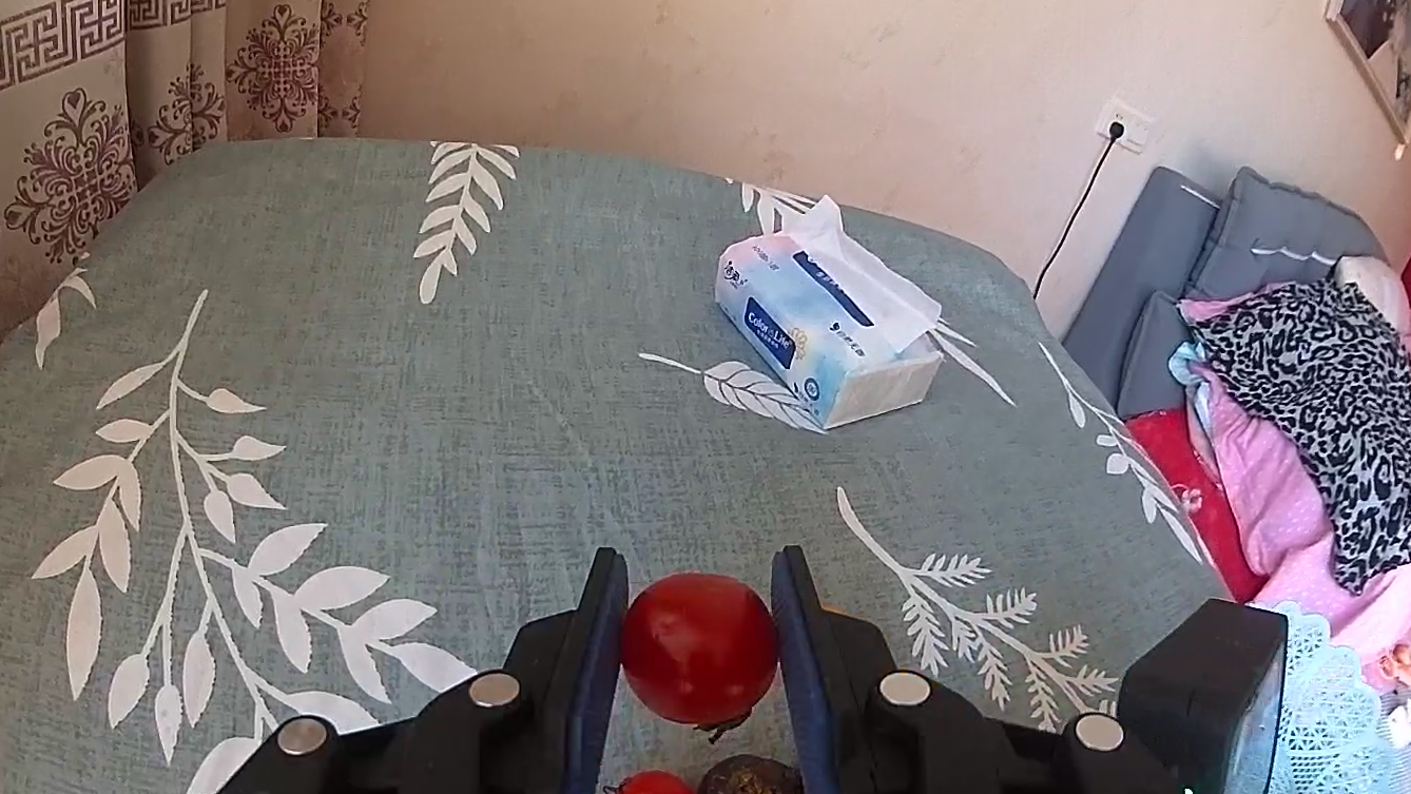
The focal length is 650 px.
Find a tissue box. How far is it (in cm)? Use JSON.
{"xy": [790, 307], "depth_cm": 36.5}
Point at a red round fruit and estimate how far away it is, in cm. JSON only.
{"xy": [696, 635], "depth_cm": 11.0}
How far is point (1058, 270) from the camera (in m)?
1.412
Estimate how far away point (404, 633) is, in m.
0.214
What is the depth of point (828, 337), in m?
0.347
